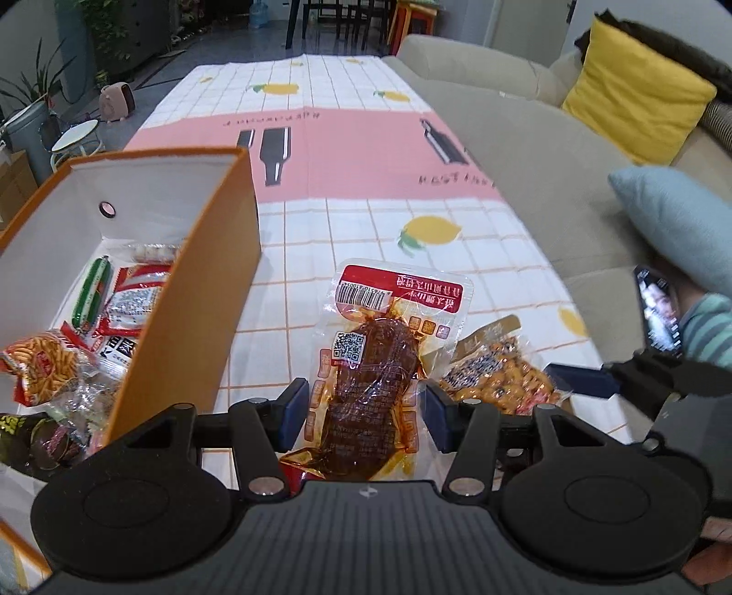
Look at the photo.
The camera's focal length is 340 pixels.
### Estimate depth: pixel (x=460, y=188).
16.4 in, roughly.

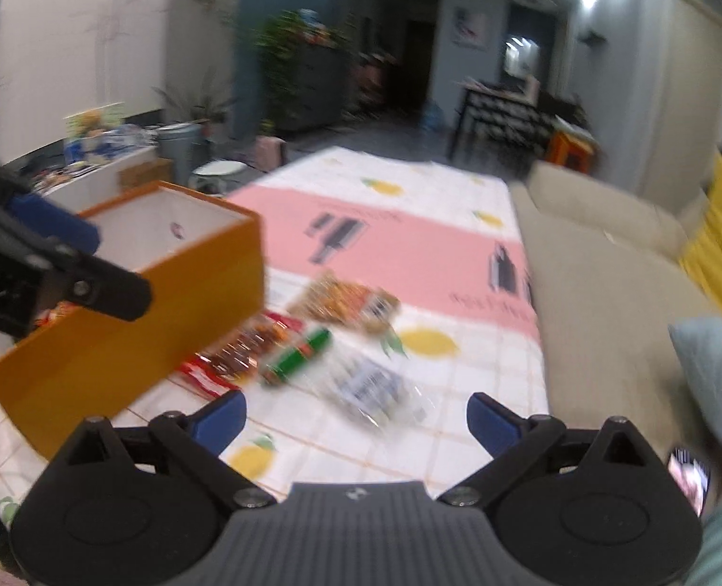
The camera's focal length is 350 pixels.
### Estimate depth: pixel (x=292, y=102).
109.8 in, roughly.

